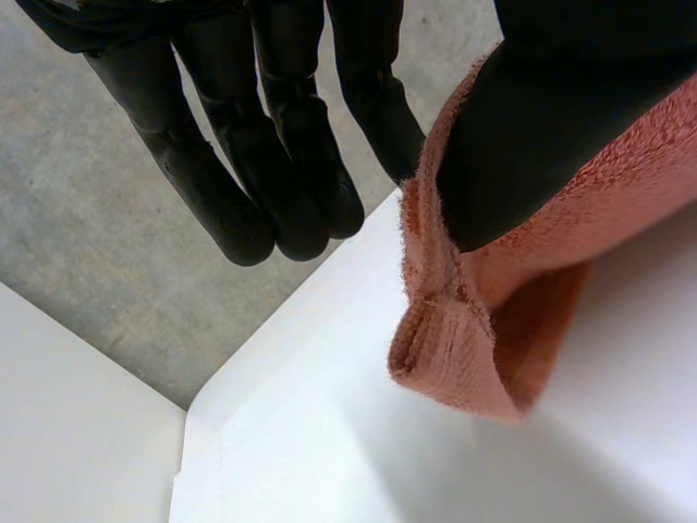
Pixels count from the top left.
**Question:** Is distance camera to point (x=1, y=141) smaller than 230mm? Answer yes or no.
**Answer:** no

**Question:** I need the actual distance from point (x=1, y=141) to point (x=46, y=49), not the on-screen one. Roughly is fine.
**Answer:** 125mm

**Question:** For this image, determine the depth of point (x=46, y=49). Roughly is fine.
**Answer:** 492mm

